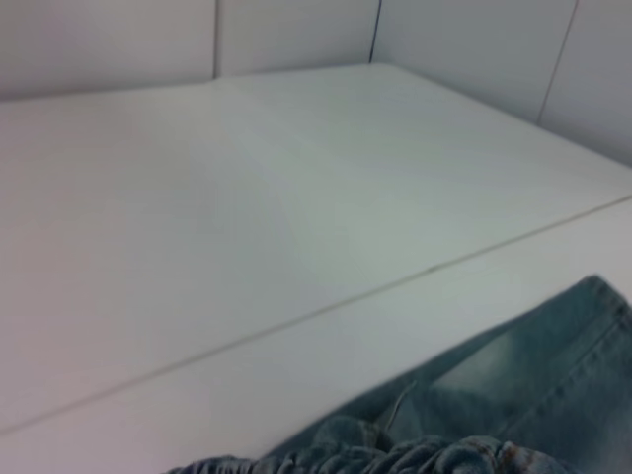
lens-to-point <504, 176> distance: 0.799 m.
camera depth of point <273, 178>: 0.711 m.
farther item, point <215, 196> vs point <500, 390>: Point <215, 196>.
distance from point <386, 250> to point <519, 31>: 0.594 m.
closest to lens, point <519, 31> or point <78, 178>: Point <78, 178>.
